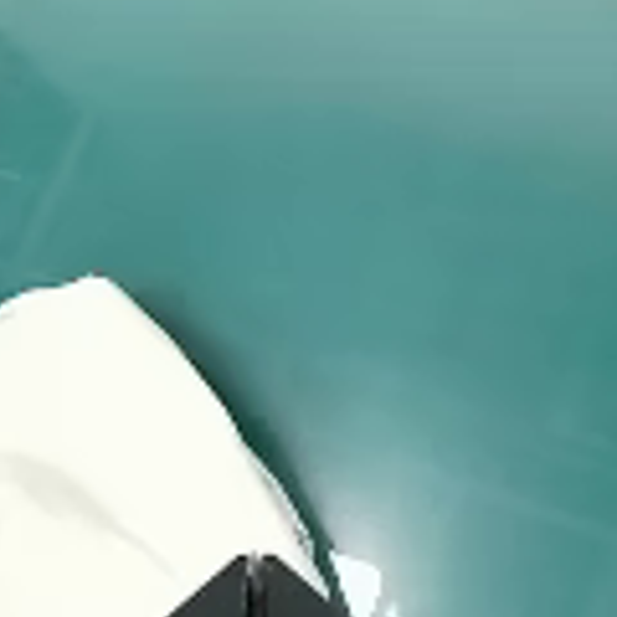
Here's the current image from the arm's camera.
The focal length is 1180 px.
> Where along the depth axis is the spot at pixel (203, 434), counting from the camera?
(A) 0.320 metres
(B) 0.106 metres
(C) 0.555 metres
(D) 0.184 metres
(C) 0.555 metres
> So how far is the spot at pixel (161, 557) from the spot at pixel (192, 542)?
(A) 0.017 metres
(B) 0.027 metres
(A) 0.017 metres
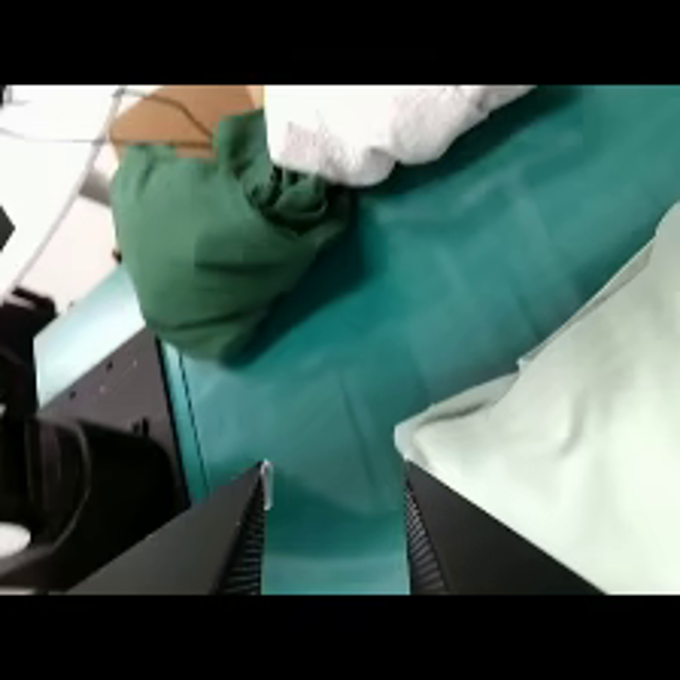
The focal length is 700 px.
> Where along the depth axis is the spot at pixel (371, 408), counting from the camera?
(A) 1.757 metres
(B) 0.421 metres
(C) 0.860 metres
(B) 0.421 metres
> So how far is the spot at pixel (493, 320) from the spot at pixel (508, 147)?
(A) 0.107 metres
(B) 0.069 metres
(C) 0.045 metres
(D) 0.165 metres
(A) 0.107 metres
